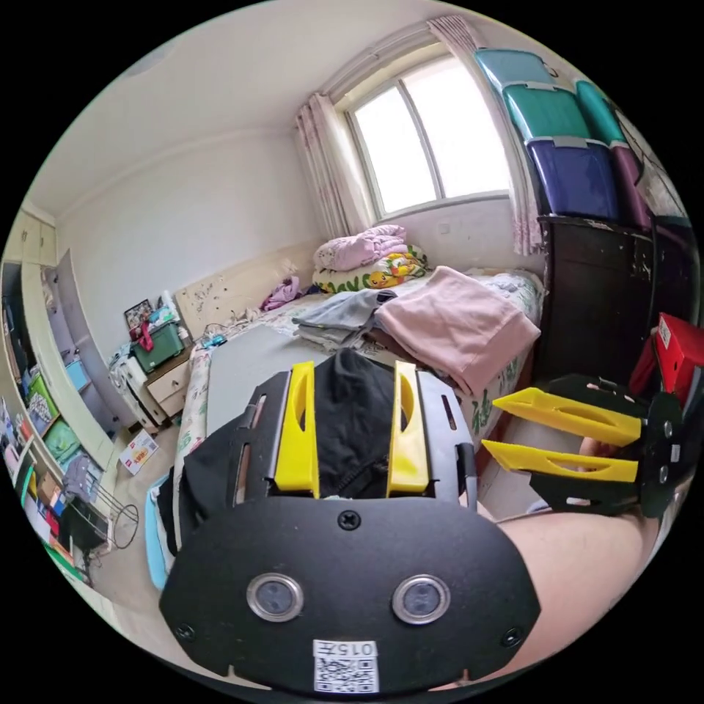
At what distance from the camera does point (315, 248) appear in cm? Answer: approx. 249.3 cm
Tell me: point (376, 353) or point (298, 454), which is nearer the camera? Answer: point (298, 454)
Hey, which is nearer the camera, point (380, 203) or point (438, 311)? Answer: point (438, 311)
